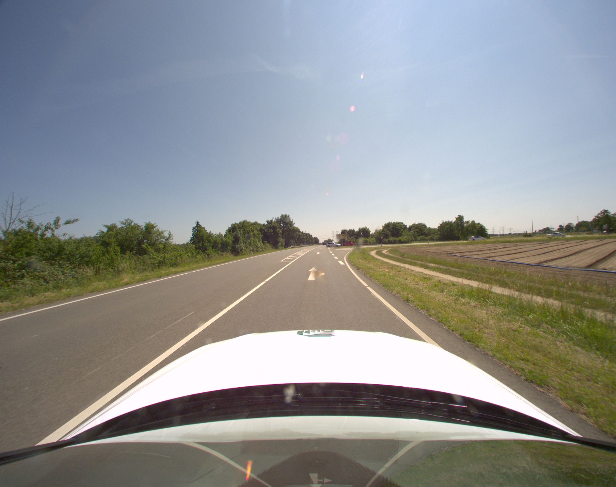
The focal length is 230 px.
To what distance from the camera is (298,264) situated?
16040 millimetres

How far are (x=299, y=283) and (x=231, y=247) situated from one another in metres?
28.0

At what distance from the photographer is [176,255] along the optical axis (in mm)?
21895

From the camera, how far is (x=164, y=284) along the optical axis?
358 inches

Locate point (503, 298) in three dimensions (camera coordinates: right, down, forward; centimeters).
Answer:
(465, 129, 540)

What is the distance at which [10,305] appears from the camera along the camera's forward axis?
20.7 ft

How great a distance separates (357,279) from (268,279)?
374 cm

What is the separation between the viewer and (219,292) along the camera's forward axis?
7278 millimetres

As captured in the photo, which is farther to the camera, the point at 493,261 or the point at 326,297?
the point at 493,261

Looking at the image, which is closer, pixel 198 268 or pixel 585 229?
pixel 198 268

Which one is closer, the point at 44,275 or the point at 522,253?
the point at 44,275

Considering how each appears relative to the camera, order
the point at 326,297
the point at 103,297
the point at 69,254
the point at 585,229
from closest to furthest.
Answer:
the point at 326,297 → the point at 103,297 → the point at 69,254 → the point at 585,229

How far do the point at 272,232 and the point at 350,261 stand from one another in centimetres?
4787

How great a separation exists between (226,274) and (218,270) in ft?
8.25

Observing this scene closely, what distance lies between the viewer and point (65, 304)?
6.21m

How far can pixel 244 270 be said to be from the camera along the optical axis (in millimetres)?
13184

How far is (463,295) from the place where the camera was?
6305 mm

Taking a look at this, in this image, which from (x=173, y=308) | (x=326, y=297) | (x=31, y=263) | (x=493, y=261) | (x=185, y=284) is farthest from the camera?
(x=493, y=261)

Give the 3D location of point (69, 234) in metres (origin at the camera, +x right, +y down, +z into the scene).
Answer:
(-12.55, -0.45, 12.46)

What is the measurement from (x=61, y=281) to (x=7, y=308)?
377 cm

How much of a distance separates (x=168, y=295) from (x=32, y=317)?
8.46 feet

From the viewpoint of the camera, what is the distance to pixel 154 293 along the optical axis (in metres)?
7.32

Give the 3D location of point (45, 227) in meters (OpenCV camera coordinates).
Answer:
(-12.07, -0.75, 10.90)
